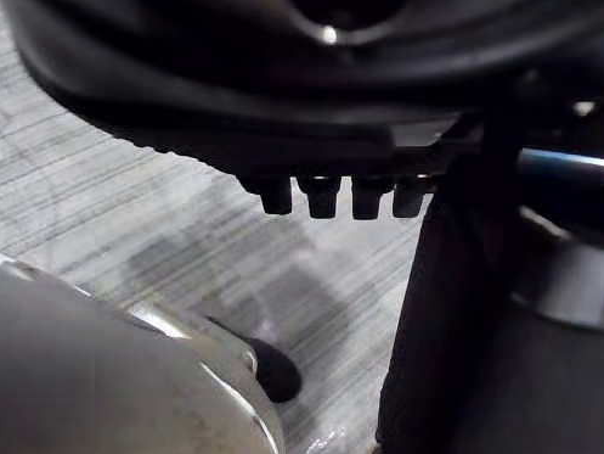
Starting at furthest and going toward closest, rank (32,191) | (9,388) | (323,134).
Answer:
(32,191)
(9,388)
(323,134)

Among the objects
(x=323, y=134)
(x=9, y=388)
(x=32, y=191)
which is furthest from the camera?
(x=32, y=191)

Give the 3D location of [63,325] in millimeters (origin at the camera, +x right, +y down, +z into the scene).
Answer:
(-62, 26, 102)

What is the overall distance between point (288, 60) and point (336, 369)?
608mm

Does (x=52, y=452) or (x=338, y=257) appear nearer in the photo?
(x=52, y=452)

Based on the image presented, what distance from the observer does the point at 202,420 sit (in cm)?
11.7

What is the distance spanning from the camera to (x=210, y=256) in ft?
1.945

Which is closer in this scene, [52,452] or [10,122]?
[52,452]

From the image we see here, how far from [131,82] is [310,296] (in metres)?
0.571

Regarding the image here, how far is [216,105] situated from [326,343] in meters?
0.586

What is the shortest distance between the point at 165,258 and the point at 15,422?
53.0 cm

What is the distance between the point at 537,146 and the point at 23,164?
0.692m

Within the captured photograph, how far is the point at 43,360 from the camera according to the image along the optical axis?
90mm

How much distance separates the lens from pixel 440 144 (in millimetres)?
63

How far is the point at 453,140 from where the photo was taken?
2.38 inches

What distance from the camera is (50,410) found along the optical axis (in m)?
0.083

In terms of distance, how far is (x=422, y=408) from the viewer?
0.178 ft

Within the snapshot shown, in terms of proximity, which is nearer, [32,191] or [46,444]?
[46,444]

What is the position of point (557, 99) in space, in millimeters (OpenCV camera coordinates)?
(33, -17, 45)

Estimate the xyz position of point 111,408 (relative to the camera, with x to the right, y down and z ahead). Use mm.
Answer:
(-47, 45, 94)

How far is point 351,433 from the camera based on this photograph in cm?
58.2

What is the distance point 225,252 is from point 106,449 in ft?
1.693

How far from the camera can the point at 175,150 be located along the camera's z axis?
3.03 inches
